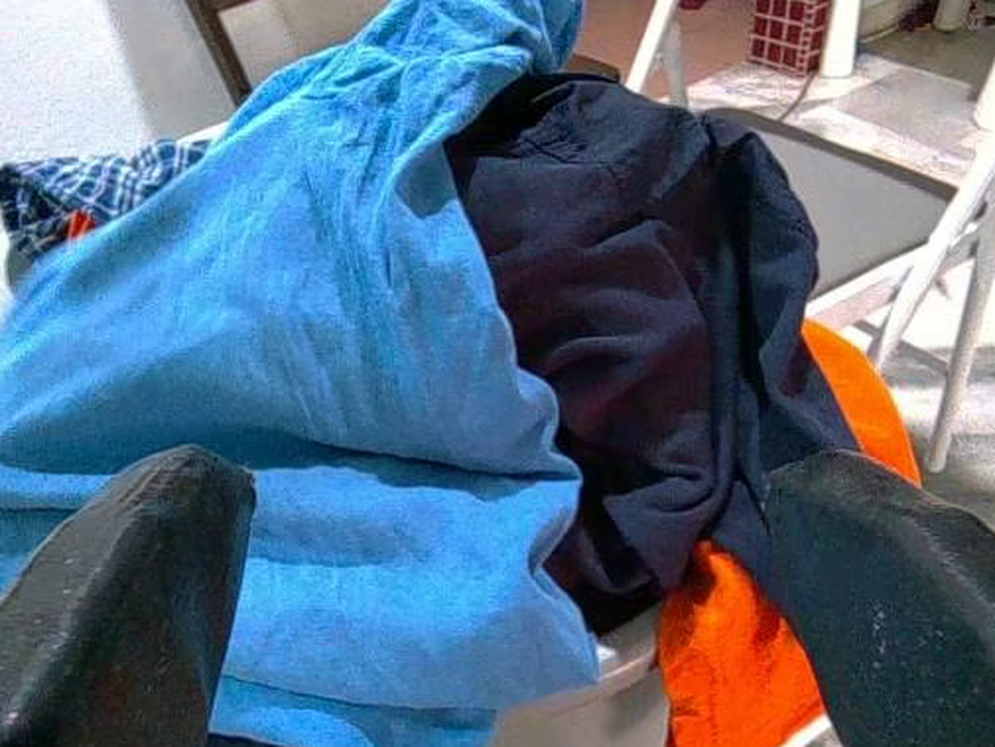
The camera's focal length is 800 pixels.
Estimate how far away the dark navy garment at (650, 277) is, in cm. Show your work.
True size ≈ 14.4 cm
Opposite edges: (603, 81), (714, 538)
Size in the image = √((714 − 603)² + (538 − 81)²) = 470 px
Depth = focal length × true size / size in the image = 800 × 14.4 / 470 = 24.5 cm
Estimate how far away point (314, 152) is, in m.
0.221
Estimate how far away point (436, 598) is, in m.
0.208
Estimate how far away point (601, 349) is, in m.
0.227
